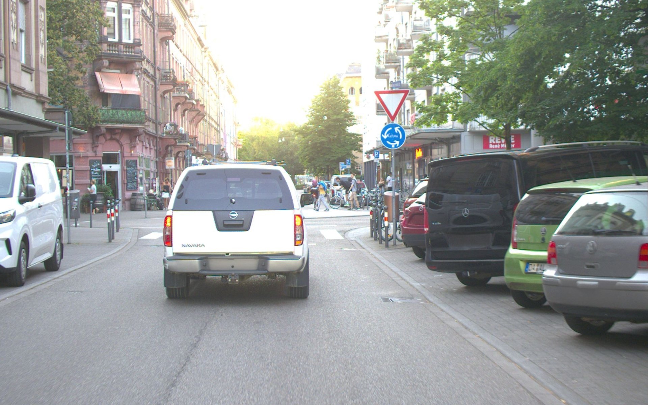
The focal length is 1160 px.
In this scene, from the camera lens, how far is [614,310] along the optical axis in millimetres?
9846

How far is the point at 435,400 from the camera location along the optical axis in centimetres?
816

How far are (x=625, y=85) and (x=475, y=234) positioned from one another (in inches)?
449

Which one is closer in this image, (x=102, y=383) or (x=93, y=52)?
(x=102, y=383)

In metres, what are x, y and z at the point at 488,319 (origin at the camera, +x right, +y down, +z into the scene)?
(1.87, 1.35, 12.96)

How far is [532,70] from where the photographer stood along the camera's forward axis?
964 inches

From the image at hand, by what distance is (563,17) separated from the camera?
2551cm

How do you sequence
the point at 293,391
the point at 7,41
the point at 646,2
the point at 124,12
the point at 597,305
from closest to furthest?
the point at 293,391
the point at 597,305
the point at 646,2
the point at 7,41
the point at 124,12

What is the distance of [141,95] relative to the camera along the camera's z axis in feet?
199

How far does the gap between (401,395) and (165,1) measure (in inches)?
2665

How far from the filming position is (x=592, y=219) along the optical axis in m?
10.6

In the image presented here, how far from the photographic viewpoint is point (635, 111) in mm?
24029

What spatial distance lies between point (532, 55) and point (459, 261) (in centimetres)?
1001

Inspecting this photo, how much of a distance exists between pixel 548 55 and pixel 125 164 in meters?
39.9

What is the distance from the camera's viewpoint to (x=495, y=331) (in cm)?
1195

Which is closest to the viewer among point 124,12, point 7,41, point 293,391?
point 293,391

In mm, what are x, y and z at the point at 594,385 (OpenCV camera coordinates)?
(2032, 1384, 8611)

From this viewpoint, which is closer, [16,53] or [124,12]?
[16,53]

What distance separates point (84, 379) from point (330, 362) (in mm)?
2115

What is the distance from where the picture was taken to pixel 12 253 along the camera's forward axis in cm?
1626

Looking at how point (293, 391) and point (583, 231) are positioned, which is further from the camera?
point (583, 231)

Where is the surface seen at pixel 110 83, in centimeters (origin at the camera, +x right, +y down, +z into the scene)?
(-1086, -587, 5930)

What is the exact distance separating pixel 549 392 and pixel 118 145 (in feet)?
176
